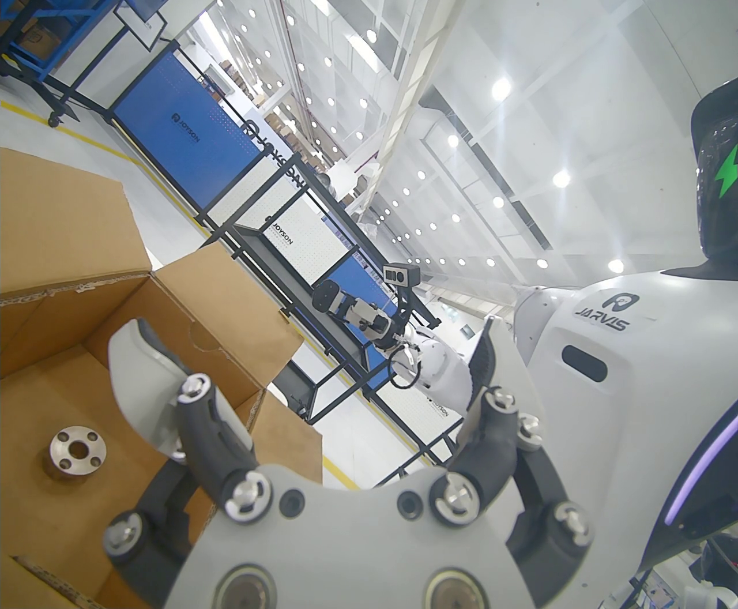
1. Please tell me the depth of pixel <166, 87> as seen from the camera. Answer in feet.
8.5
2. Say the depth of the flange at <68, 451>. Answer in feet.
0.9
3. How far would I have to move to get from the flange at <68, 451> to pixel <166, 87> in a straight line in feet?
12.1
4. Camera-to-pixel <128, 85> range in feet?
8.4
